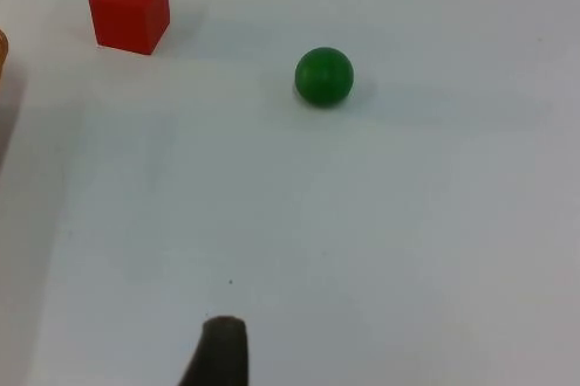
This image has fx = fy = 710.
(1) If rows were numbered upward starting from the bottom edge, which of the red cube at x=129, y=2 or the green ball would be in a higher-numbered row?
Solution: the red cube
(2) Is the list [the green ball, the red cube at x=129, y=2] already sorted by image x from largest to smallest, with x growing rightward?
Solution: yes
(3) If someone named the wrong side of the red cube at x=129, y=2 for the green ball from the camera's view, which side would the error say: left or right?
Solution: left
